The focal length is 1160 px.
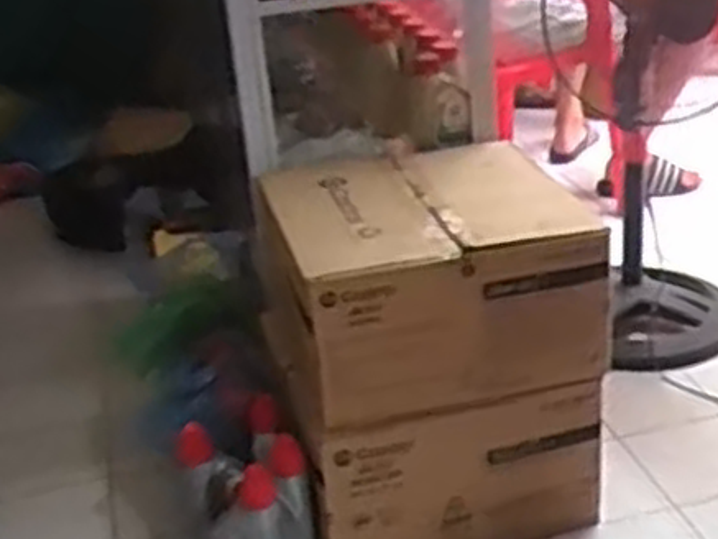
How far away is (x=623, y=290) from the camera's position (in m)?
2.342

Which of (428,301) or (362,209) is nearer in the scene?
(428,301)

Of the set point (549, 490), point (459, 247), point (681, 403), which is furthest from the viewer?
point (681, 403)

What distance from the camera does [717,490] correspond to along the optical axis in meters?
1.795

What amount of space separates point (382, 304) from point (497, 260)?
16.1cm

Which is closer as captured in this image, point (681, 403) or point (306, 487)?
point (306, 487)

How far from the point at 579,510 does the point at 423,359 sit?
376 millimetres

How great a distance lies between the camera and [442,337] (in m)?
1.538

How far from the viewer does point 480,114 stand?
1932mm

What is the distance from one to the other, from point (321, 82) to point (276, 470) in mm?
983

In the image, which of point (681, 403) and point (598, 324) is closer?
point (598, 324)

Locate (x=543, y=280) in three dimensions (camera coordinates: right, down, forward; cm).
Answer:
(24.6, 1.4, 153.1)

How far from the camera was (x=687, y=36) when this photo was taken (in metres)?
2.080

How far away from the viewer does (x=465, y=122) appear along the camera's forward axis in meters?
1.923

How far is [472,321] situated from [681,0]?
84.2cm

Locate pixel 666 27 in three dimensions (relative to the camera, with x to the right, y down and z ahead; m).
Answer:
(0.556, -0.439, 2.066)

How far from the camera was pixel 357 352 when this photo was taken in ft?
4.976

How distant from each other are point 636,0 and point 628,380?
2.248ft

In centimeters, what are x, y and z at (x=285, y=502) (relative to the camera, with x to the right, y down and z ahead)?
(-10.1, 31.9, 159.0)

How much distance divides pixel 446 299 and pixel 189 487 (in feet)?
1.522

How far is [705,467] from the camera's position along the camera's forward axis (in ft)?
6.067

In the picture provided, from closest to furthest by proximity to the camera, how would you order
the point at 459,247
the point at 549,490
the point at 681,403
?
the point at 459,247, the point at 549,490, the point at 681,403

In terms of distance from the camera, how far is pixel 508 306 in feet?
5.058
